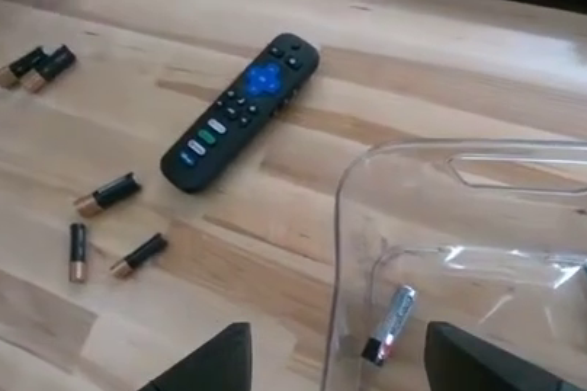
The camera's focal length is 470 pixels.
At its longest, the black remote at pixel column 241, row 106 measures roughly 142 millimetres.
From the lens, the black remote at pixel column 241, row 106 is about 333 millimetres away.
